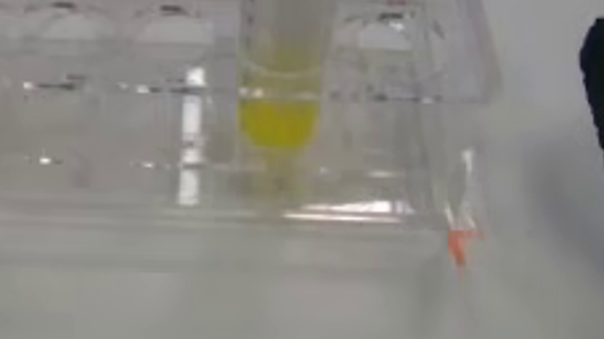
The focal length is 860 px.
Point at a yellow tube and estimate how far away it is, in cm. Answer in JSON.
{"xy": [292, 6], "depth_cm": 23.8}
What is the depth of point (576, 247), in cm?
29.8
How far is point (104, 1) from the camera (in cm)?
29.3
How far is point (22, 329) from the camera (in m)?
0.280
